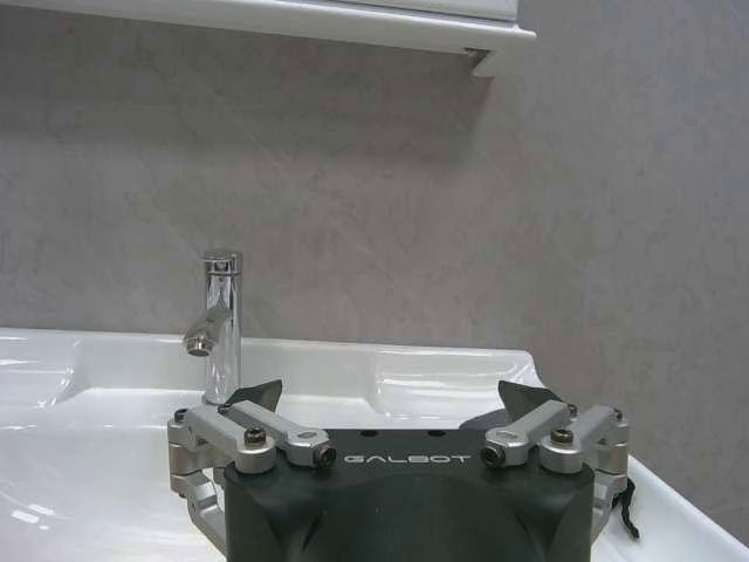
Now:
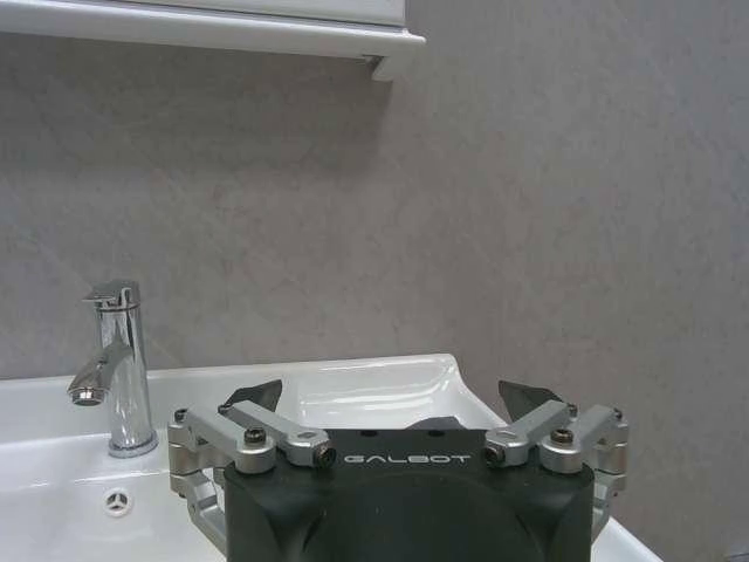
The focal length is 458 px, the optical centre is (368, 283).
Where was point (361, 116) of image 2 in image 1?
[458, 110]
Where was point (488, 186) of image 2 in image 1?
[579, 186]
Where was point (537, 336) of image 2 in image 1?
[617, 343]
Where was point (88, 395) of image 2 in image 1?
[200, 346]
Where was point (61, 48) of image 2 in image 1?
[192, 36]
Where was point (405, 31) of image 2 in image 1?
[515, 25]
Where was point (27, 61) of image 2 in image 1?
[163, 47]
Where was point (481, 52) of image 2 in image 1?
[584, 51]
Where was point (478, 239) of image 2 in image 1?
[564, 239]
